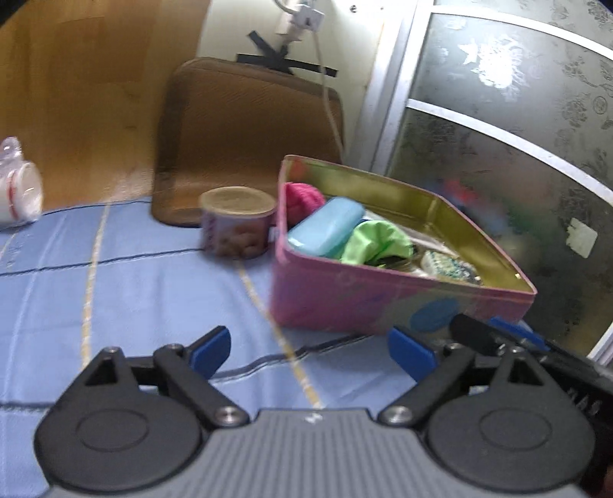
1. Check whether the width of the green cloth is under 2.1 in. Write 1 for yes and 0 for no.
1
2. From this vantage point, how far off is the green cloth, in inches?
Approx. 11.0 in
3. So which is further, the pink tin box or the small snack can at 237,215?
The small snack can
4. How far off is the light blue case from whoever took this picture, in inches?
Approx. 11.5 in
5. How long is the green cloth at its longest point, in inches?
Approx. 2.5 in
